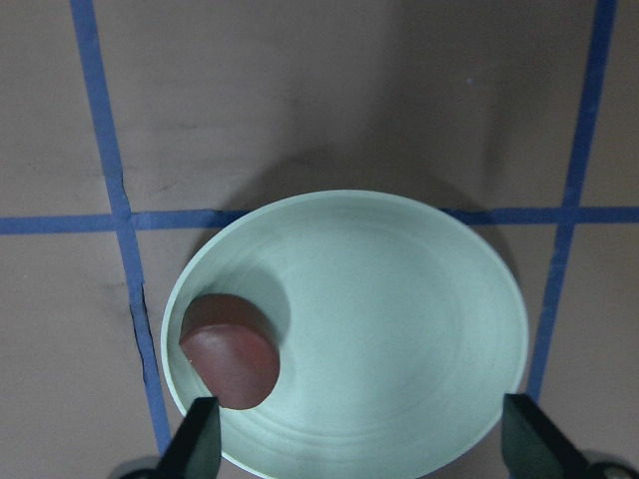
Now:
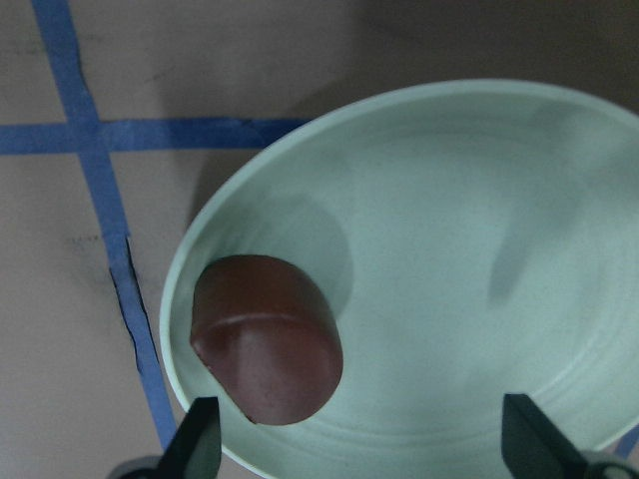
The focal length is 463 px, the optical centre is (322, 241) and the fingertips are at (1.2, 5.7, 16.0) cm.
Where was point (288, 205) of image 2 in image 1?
[244, 261]
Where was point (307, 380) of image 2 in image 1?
[255, 371]
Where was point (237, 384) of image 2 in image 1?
[208, 373]
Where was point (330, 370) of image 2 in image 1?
[271, 365]
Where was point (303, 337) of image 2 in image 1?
[251, 341]
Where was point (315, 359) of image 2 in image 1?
[260, 356]
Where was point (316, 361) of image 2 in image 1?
[261, 358]
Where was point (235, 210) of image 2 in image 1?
[210, 263]
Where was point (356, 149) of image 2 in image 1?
[284, 227]
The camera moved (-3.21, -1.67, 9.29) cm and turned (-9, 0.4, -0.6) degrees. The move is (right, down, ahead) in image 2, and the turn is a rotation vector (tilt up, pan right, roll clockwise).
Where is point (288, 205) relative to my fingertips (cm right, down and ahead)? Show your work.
Same point in image 1: (244, 261)
Lens distortion: small
Corrected for the turn = (244, 261) rotated by (9, -0.4, 0.6) degrees = (240, 187)
Parallax in x = 240 - 288 = -48 px
Pixels from centre = 240 - 322 = -82 px
Depth = (focal length * move right - pixels from centre * move ahead) / parallax = (463 * (-3.21) - (-82) * 9.29) / (-48) = (-1486.23 - (-761.78)) / (-48) = -724.45 / (-48) = 15.1 cm
Right of the camera = (x - centre x) * depth / focal length = (288 - 322) * 15.1 / 463 = -1.1 cm
Down from the camera = (y - centre y) * depth / focal length = (205 - 241) * 15.1 / 463 = -1.2 cm
Offset = (right, down, depth) - fingertips = (-1.1, -1.2, 15.1) - (1.2, 5.7, 16.0) = (-2.3, -6.9, -0.9) cm
Between the fingers? no
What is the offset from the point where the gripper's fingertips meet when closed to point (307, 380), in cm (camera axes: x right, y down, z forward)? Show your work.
Same point in image 1: (255, 371)
Lens distortion: small
Corrected for the turn = (255, 371) rotated by (9, -0.4, 0.6) degrees = (253, 295)
Parallax in y = 295 - 380 = -85 px
Pixels from centre = 295 - 241 = 54 px
Depth = (focal length * move down - pixels from centre * move ahead) / parallax = (463 * (-1.67) - 54 * 9.29) / (-85) = (-773.21 - 501.66) / (-85) = -1274.87 / (-85) = 15.0 cm
Right of the camera = (x - centre x) * depth / focal length = (307 - 322) * 15.0 / 463 = -0.5 cm
Down from the camera = (y - centre y) * depth / focal length = (380 - 241) * 15.0 / 463 = 4.5 cm
Offset = (right, down, depth) - fingertips = (-0.5, 4.5, 15.0) - (1.2, 5.7, 16.0) = (-1.7, -1.2, -1.0) cm
Between the fingers? maybe
